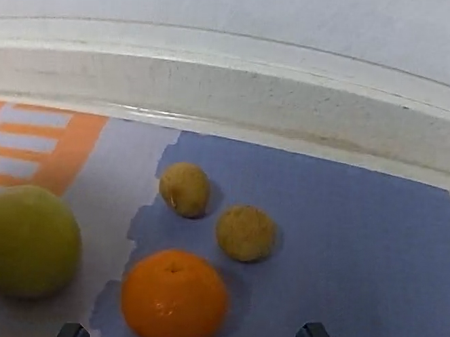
Putting the orange @ x=172, y=294 into the spot the yellow fruit @ x=244, y=230 currently occupies means moving it which way in the image, left or right?

right

Trimming the picture from its right side, which would disappear sooner: the yellow-green fruit @ x=25, y=236 or the orange @ x=172, y=294?

the orange

To move the yellow-green fruit @ x=25, y=236 onto the spot of the yellow fruit @ x=244, y=230 by the shortest path, which way does it go in the image, right or left?

right

